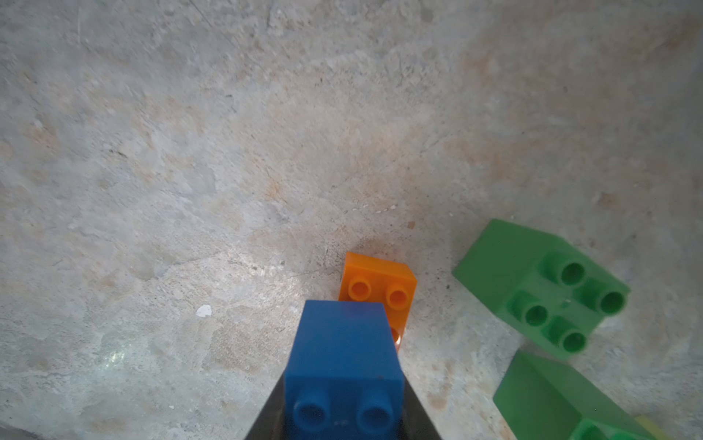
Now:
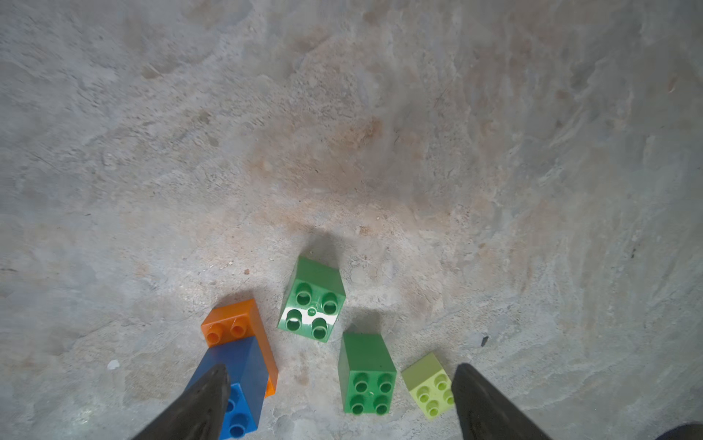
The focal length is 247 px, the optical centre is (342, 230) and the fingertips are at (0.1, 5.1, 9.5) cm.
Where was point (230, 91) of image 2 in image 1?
out of view
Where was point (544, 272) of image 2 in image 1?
out of view
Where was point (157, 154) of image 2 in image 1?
[342, 21]
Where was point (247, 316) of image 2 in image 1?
[413, 285]
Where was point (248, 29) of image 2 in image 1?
out of view
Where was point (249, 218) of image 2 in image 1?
[439, 145]
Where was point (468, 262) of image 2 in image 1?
out of view
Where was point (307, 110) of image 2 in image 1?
out of view
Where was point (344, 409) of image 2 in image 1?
out of view
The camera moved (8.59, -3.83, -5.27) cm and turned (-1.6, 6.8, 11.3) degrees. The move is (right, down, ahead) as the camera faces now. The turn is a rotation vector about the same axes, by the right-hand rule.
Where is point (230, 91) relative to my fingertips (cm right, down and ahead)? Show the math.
Match in image 1: out of view, so can't triangulate
Estimated depth ≈ 15.0 cm
Right of the camera ≈ -6.8 cm
Down from the camera ≈ -7.9 cm
From the fingertips = (right, down, depth) - fingertips = (-6.8, -7.9, 15.0) - (0.1, 5.1, 9.5) = (-6.9, -13.0, 5.5) cm
Between the fingers? no
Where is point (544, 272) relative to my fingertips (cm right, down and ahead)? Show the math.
Match in image 1: out of view, so can't triangulate
Estimated depth ≈ 20.3 cm
Right of the camera ≈ 16.7 cm
Down from the camera ≈ 3.2 cm
From the fingertips = (right, down, depth) - fingertips = (16.7, 3.2, 20.3) - (0.1, 5.1, 9.5) = (16.6, -1.9, 10.8) cm
Between the fingers? no
